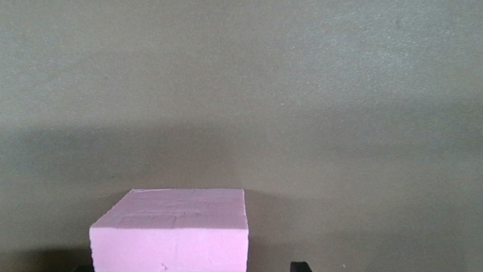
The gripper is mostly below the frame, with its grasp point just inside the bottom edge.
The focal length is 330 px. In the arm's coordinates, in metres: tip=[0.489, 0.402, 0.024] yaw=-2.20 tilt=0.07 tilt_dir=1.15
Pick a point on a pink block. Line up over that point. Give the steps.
Pink block: pixel (170, 271)
Where the gripper would land: (193, 269)
Gap right in the picture: about -0.004 m
Gap up in the picture: about 0.014 m
Picture right, in the arm's axes = (cos(yaw), sin(yaw)) = (cos(-2.20), sin(-2.20)) = (-0.589, -0.808)
Picture up, in the arm's axes = (-sin(yaw), cos(yaw)) = (0.808, -0.589)
Move = gap right * picture right + gap up * picture up = -0.004 * (-0.589, -0.808) + 0.014 * (0.808, -0.589) = (0.014, -0.005) m
Target = tip + move = (0.489, 0.402) + (0.014, -0.005) = (0.503, 0.397) m
Distance to move = sqrt(0.014^2 + (-0.005)^2) = 0.015 m
Already lined up (within 0.02 m)? 0.015 < 0.02, so yes
